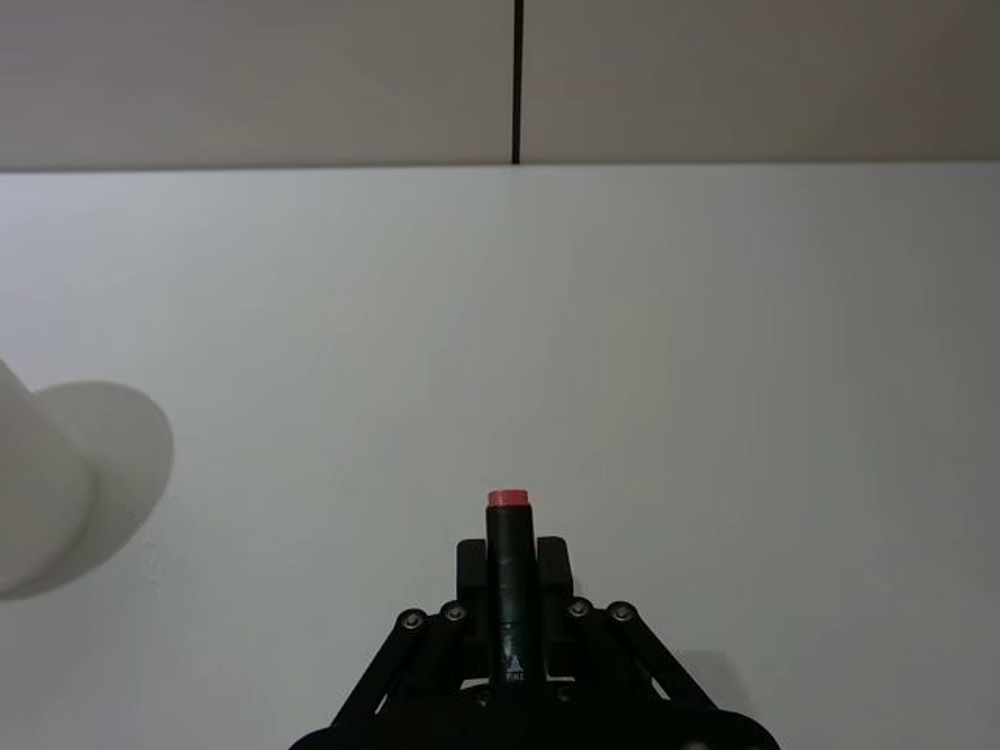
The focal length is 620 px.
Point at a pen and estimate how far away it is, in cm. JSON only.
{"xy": [510, 578], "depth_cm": 15.3}
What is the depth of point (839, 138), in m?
0.40
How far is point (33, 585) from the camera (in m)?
0.25
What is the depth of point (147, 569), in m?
0.26
